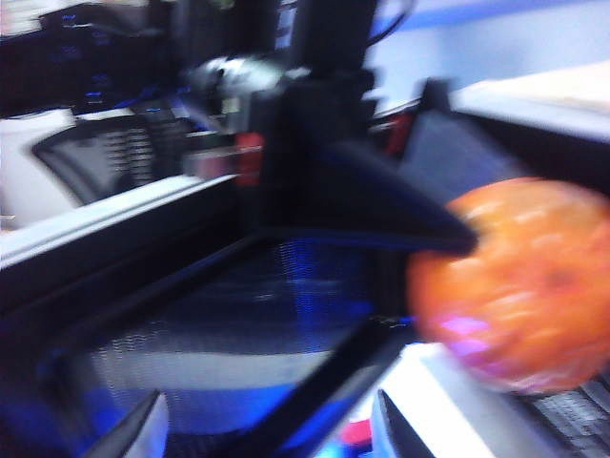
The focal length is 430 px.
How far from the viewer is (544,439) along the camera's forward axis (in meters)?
0.314

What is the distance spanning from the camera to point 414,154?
8.75 inches

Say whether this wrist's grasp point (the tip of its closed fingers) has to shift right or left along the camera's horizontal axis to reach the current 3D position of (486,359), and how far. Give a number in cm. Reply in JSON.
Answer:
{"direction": "right", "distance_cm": 6.6}

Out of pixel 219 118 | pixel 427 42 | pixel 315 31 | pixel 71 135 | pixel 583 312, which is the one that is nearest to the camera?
pixel 583 312

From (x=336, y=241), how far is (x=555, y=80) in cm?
27.1

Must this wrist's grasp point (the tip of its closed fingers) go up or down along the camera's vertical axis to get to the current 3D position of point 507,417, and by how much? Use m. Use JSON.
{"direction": "down", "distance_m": 0.111}

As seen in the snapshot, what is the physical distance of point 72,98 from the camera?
0.253 m

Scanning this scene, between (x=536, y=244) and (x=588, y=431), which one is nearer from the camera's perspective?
(x=536, y=244)

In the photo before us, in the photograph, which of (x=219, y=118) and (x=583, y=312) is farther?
(x=219, y=118)

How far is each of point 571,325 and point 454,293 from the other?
0.114ft

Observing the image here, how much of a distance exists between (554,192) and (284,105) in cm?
9.8

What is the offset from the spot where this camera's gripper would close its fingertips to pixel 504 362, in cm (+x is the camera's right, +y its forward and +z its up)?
(7.0, 4.2, -0.5)

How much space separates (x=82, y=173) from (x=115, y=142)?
0.582 feet

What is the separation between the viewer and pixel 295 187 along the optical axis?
17.6cm

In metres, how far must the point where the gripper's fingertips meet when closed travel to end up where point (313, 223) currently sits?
0.084

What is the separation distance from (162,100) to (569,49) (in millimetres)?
583

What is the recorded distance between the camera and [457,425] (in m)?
0.371

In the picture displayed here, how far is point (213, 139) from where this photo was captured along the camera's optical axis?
15.8 centimetres

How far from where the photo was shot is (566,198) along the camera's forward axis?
147 mm

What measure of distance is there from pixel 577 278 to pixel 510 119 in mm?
154

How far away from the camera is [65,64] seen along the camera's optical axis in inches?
9.66

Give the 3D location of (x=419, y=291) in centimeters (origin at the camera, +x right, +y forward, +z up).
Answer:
(4.1, 16.3, -2.4)

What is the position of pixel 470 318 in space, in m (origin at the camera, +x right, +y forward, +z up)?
(0.052, 0.142, -0.030)

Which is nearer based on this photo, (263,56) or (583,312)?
(583,312)

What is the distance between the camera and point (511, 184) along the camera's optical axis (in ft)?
0.521

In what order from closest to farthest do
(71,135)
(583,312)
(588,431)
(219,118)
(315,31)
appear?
(583,312)
(315,31)
(219,118)
(588,431)
(71,135)

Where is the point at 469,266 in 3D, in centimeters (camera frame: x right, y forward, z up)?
(5.3, 14.4, -1.3)
